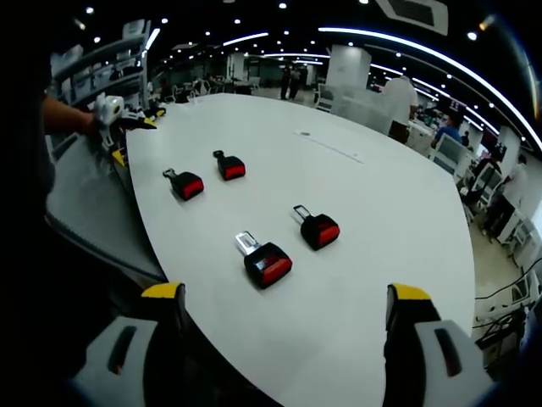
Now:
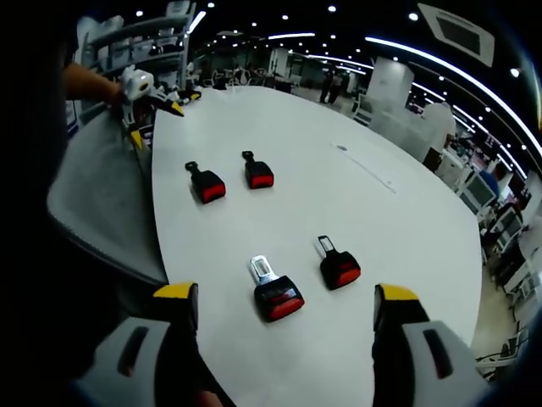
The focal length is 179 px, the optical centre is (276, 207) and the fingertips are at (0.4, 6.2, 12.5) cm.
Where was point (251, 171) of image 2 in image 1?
[223, 165]
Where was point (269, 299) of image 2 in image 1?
[259, 266]
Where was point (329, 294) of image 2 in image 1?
[315, 254]
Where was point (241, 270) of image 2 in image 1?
[228, 248]
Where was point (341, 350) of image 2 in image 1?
[339, 304]
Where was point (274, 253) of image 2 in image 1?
[256, 227]
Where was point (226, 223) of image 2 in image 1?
[208, 212]
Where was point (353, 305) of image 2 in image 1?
[339, 261]
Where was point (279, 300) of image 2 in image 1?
[268, 264]
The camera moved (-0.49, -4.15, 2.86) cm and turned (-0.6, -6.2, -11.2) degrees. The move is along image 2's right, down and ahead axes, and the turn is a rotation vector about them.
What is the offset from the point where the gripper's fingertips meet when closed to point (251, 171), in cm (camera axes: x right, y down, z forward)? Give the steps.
In image 1: (223, 165)
Lens distortion: too large to triangulate
Depth ≈ 35.0 cm
Right of the camera ≈ -5.1 cm
Down from the camera ≈ -7.1 cm
Offset = (right, down, depth) - fingertips = (-5.1, -7.1, 35.0) - (0.4, 6.2, 12.5) = (-5.5, -13.3, 22.5) cm
Is that point where the fingertips would close? no
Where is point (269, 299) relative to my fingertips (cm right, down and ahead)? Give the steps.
In image 1: (259, 266)
Lens distortion: too large to triangulate
Depth ≈ 18.5 cm
Right of the camera ≈ -0.9 cm
Down from the camera ≈ 10.5 cm
Offset = (right, down, depth) - fingertips = (-0.9, 10.5, 18.5) - (0.4, 6.2, 12.5) = (-1.3, 4.3, 6.0) cm
Is that point where the fingertips would close? no
